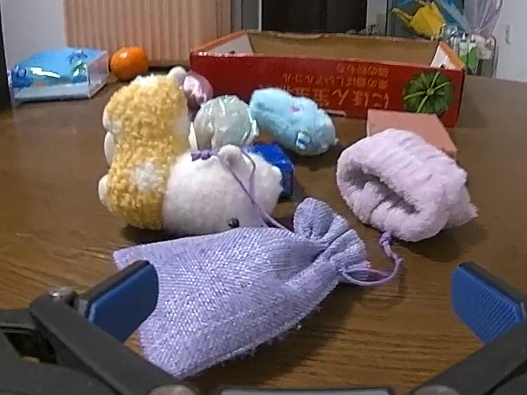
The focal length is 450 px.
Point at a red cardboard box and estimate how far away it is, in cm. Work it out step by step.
Location: (351, 73)
Edges: (190, 60), (462, 85)
Apparent size = sqrt((462 - 190)^2 + (85 - 60)^2) = 273 px
True size ≈ 32.2 cm
Distance from the camera = focal length * true size / apparent size = 450 * 32.2 / 273 = 53.1 cm
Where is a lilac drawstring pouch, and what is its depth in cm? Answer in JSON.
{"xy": [236, 289], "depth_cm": 18.7}
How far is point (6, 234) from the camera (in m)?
0.274
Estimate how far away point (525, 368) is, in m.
0.064
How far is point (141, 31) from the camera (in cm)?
72.5
